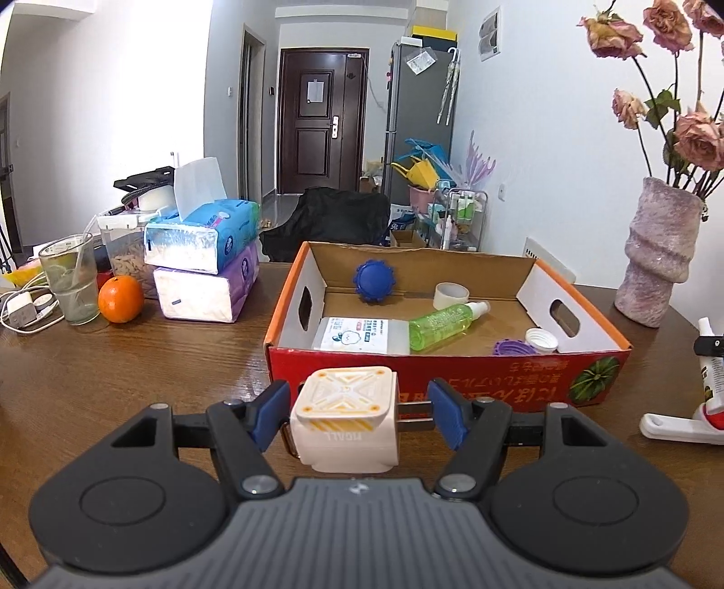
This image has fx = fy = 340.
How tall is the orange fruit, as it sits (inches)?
2.0
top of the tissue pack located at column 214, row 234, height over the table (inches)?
4.7
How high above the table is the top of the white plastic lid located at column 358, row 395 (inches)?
5.0
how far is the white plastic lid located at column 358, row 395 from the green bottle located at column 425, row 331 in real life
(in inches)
8.9
